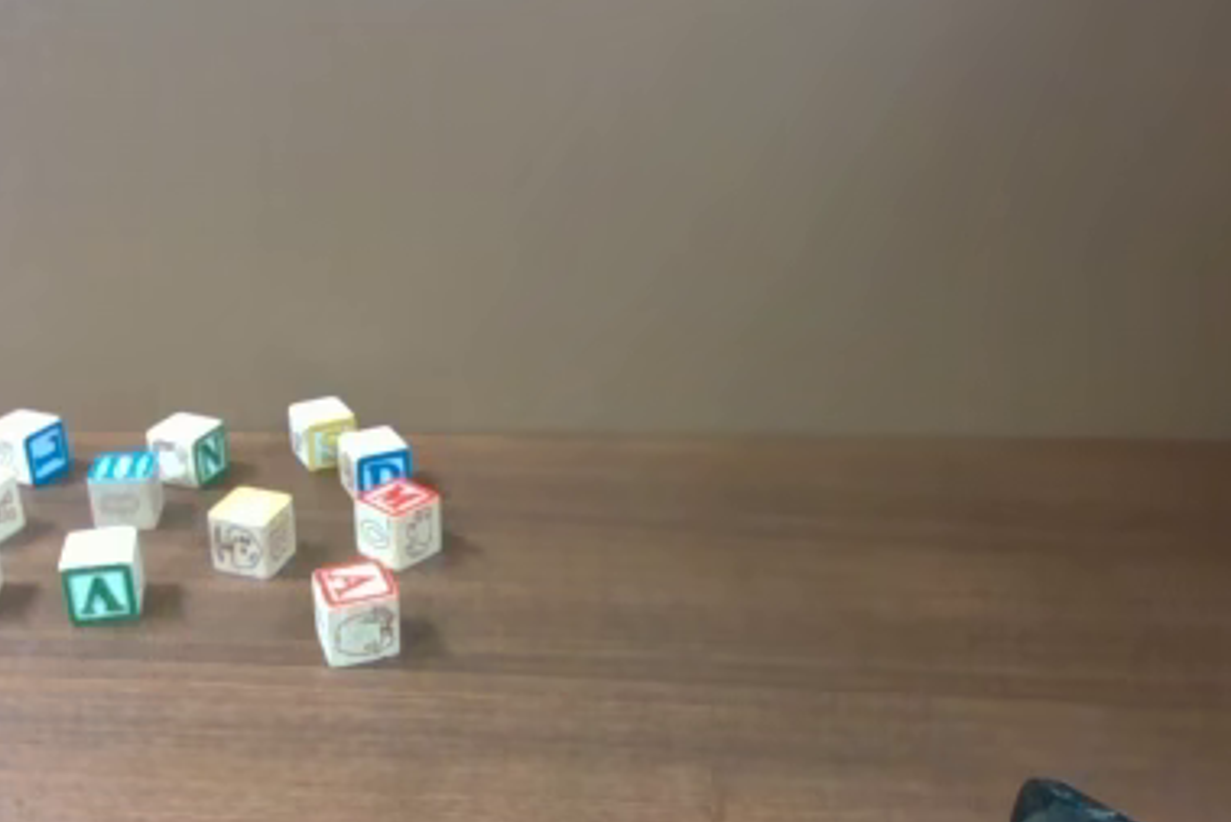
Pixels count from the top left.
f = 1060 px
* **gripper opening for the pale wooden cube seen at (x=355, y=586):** 3.3 cm
